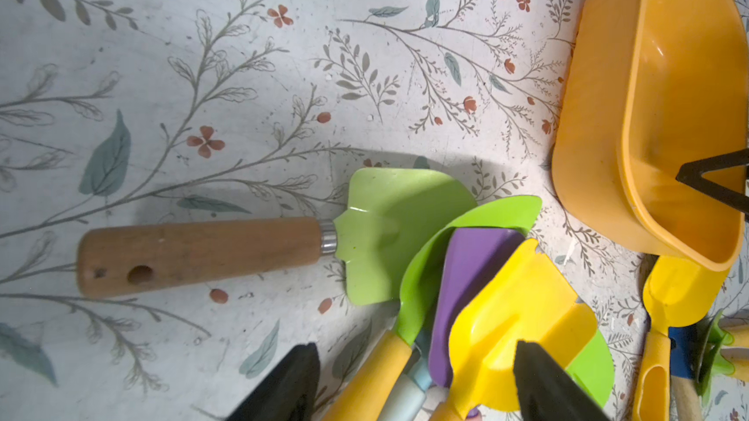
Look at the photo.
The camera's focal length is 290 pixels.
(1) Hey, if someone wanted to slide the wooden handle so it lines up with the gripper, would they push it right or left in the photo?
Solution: right
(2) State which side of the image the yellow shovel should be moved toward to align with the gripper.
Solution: left
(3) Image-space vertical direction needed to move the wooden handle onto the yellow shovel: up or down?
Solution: down
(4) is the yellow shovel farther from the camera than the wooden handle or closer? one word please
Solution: farther
